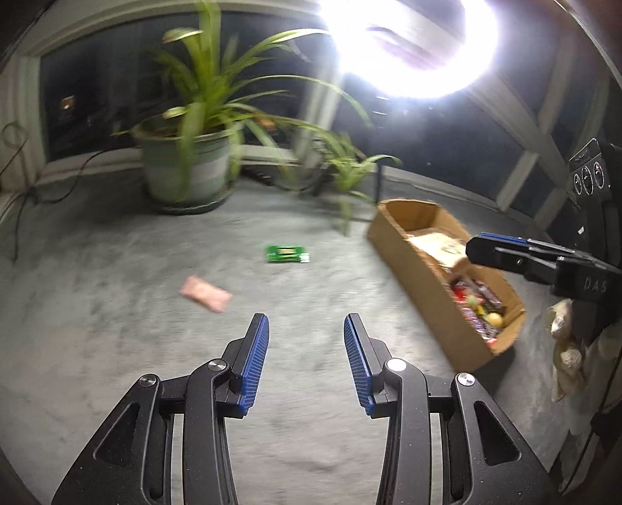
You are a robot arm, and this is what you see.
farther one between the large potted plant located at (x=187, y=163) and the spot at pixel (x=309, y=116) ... spot at pixel (x=309, y=116)
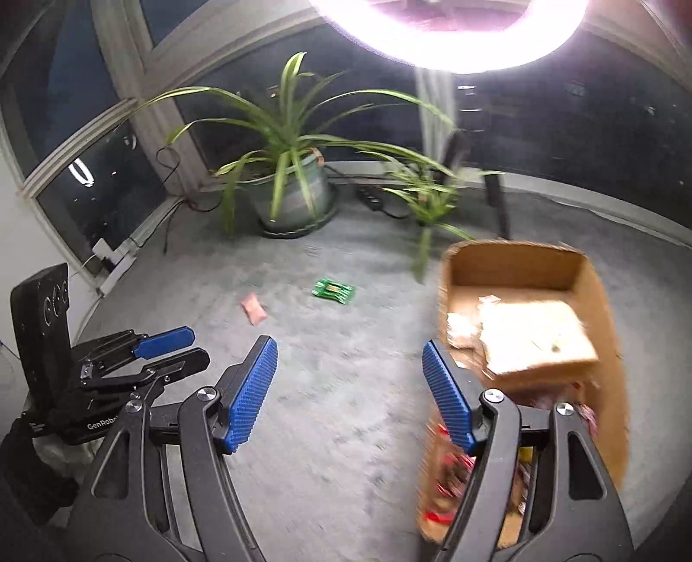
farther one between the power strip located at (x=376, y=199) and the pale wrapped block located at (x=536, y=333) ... power strip
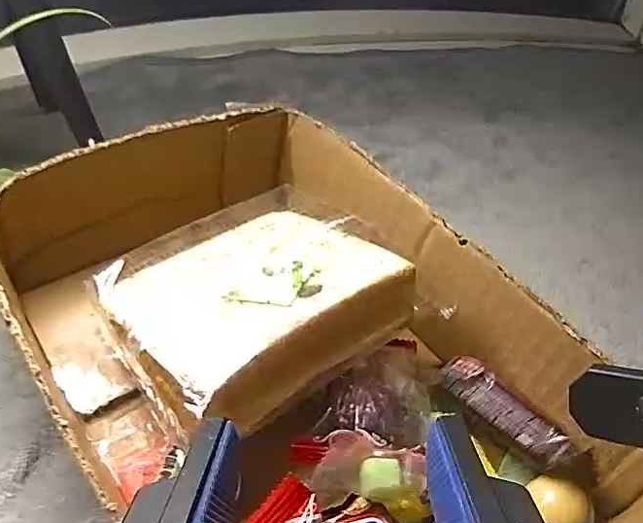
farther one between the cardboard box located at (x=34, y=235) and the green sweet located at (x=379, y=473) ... cardboard box
